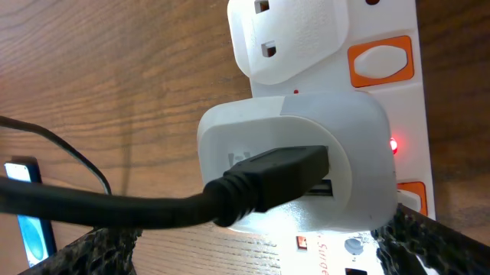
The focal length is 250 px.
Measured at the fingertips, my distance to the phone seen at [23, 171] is 328 millimetres.
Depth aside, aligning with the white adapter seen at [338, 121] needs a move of 27 millimetres right and 46 millimetres up.
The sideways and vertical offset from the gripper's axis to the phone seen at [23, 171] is 263 millimetres left and 89 millimetres down.
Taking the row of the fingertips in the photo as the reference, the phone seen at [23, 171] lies above it.
